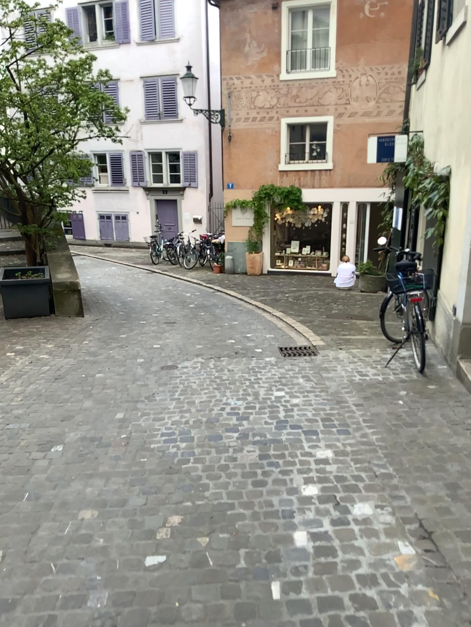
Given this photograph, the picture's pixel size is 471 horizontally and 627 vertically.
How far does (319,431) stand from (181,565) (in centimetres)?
158

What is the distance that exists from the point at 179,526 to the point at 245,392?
6.31 feet

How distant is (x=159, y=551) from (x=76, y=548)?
390mm

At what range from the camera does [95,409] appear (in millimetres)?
4070

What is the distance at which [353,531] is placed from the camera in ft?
7.94

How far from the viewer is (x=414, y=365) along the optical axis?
16.3ft

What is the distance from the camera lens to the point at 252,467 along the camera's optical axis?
3.08 meters

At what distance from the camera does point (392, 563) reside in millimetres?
2195

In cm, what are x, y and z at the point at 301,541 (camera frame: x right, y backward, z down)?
(31, -237, 107)

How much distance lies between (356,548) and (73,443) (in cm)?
201

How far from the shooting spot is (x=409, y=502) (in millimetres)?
2645

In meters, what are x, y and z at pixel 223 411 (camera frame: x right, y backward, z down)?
(-0.09, -3.97, 0.80)

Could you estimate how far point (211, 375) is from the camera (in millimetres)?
4852

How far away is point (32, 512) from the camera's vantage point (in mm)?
2688

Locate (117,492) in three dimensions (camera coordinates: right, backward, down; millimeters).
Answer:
(-641, -2850, 1022)

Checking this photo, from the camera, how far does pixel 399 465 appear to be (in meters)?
3.03
